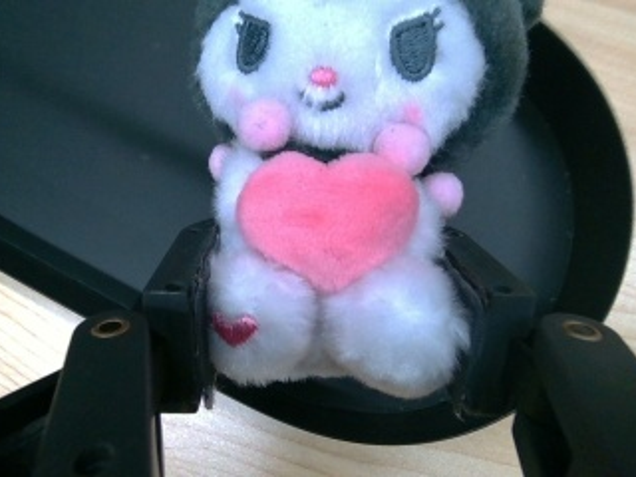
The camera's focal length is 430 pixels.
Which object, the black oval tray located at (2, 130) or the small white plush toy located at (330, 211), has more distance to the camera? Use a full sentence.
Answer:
Comparing the small white plush toy located at (330, 211) and the black oval tray located at (2, 130), the more distant object is the black oval tray.
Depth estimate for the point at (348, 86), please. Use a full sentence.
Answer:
The distance from the camera to the point at (348, 86) comes out to 6.7 cm.
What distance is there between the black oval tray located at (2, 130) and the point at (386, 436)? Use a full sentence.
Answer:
The black oval tray located at (2, 130) and the point at (386, 436) sit about 19.1 cm from each other.
